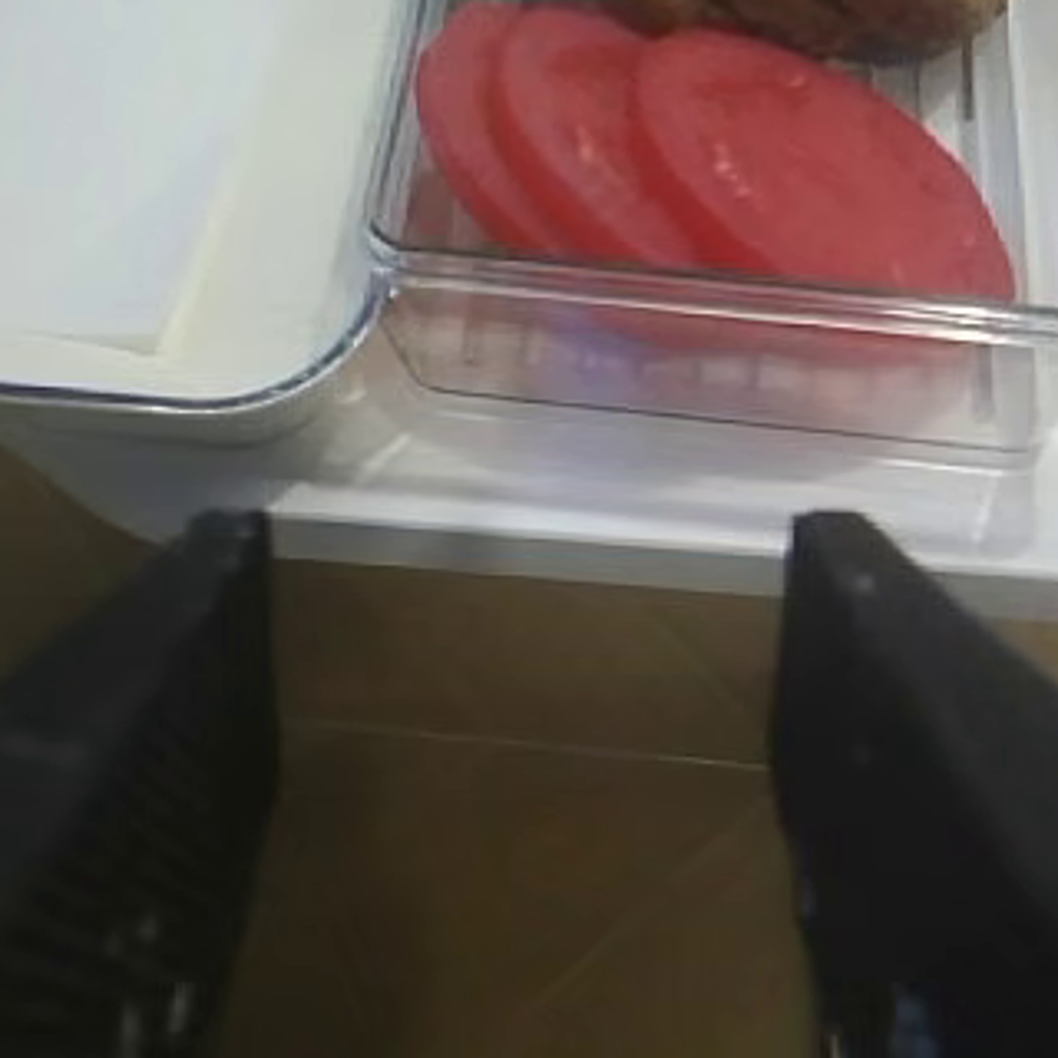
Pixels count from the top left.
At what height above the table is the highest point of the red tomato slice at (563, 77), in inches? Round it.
2 inches
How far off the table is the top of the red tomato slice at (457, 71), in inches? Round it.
2 inches
